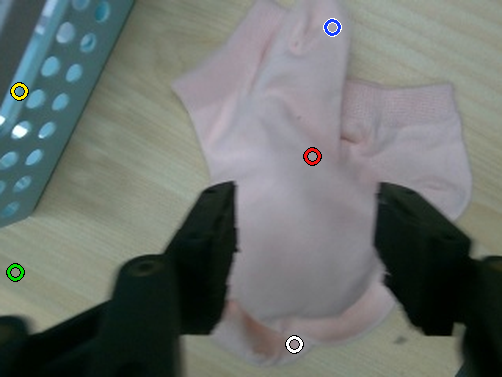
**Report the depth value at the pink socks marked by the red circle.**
172 mm

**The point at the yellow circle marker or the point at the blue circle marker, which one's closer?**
the point at the yellow circle marker

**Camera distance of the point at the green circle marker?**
207 mm

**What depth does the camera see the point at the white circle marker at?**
189 mm

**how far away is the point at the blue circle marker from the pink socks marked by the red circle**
63 mm

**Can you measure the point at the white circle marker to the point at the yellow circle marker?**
176 mm

